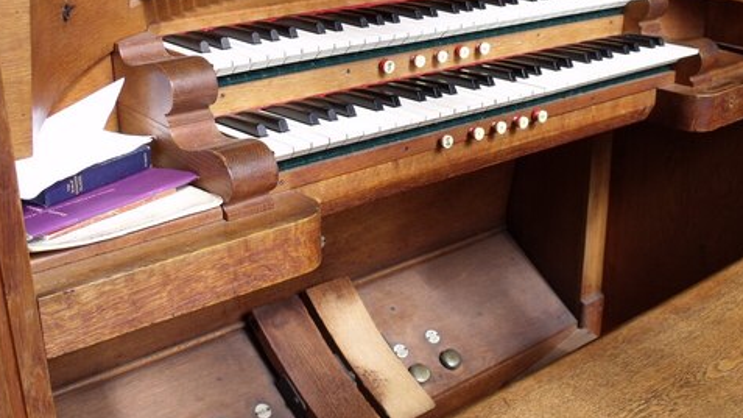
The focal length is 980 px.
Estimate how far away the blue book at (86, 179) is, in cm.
141.5
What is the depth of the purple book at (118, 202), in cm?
138.4
